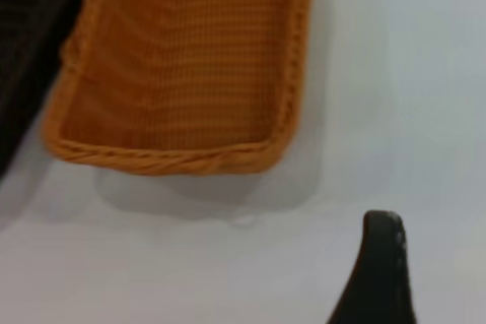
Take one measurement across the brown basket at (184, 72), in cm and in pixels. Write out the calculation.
Physical span ≈ 19.5 cm
Edges: (81, 14), (306, 37)
Span in pixels = √((306 - 81)² + (37 - 14)²) = 226 px
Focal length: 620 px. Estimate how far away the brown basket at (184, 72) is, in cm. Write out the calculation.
Depth = focal length · physical span / span in pixels = 620 · 19.5 / 226 = 53.5 cm
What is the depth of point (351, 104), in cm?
54.5
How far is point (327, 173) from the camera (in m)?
0.511
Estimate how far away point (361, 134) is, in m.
0.527
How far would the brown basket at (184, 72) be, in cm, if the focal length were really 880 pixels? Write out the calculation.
Depth = focal length · physical span / span in pixels = 880 · 19.5 / 226 = 75.9 cm
